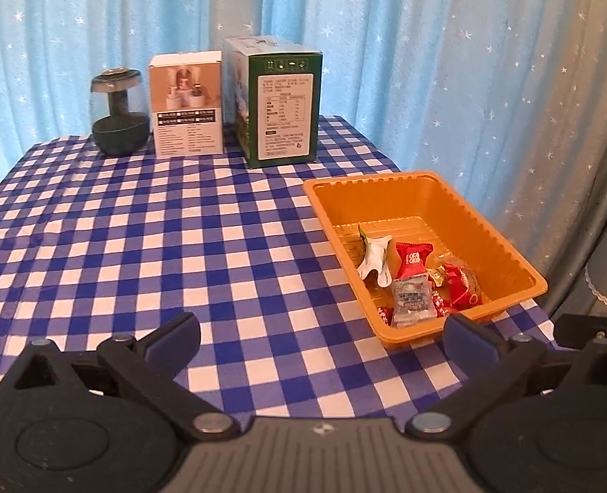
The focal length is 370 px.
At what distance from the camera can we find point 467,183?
1.031m

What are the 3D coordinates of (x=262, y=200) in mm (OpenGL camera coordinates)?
(-62, 69, -562)

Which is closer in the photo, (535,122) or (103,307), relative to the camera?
(103,307)

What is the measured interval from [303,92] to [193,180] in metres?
0.235

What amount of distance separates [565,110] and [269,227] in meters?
1.030

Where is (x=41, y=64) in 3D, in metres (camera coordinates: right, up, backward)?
(-0.777, 0.514, -0.794)

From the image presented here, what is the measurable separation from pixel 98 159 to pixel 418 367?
0.675 m

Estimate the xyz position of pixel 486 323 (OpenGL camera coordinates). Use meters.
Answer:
(0.210, -0.092, -0.390)

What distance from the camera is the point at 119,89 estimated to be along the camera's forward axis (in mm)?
609

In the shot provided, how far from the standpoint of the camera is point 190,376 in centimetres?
32.8

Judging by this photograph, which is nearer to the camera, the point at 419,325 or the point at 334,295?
the point at 419,325

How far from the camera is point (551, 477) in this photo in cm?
4.0

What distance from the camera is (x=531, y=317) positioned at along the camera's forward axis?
39.4 cm

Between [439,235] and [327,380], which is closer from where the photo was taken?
[327,380]

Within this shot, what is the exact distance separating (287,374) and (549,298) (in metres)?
1.358

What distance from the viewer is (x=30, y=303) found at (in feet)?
1.201

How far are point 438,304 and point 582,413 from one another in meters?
0.353

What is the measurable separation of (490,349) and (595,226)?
4.354ft

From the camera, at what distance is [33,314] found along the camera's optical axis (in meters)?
0.355

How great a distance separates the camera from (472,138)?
36.82 inches

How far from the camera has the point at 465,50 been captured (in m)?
0.794

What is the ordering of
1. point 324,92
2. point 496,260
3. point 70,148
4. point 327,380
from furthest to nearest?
point 324,92 > point 70,148 > point 496,260 > point 327,380

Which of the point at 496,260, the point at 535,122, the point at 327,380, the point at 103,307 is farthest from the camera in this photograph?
the point at 535,122
